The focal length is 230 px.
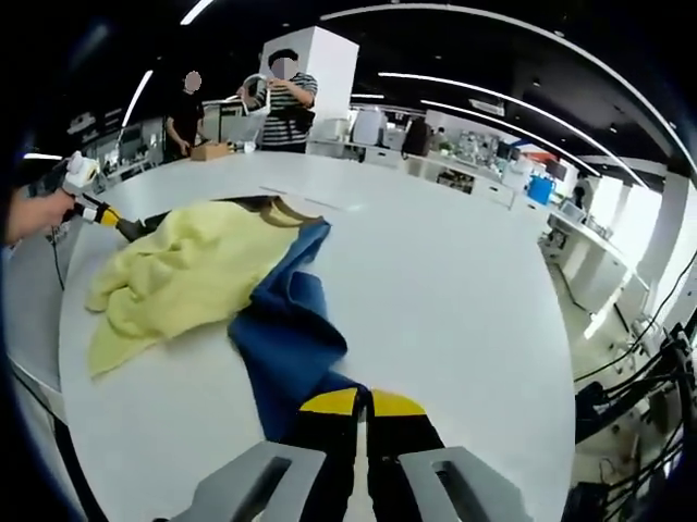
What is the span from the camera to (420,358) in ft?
0.62

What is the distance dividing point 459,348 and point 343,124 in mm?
2821

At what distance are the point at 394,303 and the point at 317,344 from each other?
0.10 meters

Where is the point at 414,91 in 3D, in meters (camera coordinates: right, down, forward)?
(1.444, -4.839, 4.227)

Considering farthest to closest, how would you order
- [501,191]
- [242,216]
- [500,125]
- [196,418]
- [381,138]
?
[500,125], [381,138], [501,191], [242,216], [196,418]

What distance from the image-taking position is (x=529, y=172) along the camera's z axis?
5.130ft

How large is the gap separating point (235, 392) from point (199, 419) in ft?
0.12

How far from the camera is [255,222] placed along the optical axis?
350mm

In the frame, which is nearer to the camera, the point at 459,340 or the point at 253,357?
the point at 253,357

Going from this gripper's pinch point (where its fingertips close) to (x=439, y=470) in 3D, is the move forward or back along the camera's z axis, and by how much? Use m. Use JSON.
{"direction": "back", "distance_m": 0.081}

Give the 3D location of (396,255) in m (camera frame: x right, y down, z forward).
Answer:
(0.057, -0.039, 0.328)

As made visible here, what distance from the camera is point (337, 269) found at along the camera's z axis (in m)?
0.28

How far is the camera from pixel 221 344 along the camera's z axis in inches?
6.65

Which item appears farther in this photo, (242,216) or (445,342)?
(242,216)

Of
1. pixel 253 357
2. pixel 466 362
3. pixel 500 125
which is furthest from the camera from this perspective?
pixel 500 125

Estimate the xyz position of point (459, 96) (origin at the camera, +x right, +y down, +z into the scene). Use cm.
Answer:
(251.7, -462.3, 389.5)

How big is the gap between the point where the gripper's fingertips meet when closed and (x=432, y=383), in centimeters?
7.2

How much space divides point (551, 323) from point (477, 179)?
200.8cm

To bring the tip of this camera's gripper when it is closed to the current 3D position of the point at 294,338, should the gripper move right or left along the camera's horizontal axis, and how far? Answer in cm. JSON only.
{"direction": "left", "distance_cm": 6.2}

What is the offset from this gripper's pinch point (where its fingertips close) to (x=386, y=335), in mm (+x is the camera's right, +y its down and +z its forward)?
(15, -6, 79)

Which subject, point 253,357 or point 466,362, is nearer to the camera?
point 253,357

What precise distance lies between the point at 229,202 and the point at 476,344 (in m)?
0.44

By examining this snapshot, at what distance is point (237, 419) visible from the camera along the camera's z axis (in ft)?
0.41

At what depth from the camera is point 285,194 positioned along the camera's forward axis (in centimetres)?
50.0

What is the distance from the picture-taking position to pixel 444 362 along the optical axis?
0.19 meters

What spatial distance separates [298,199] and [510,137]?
6.29 meters

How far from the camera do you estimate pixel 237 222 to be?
1.142 ft
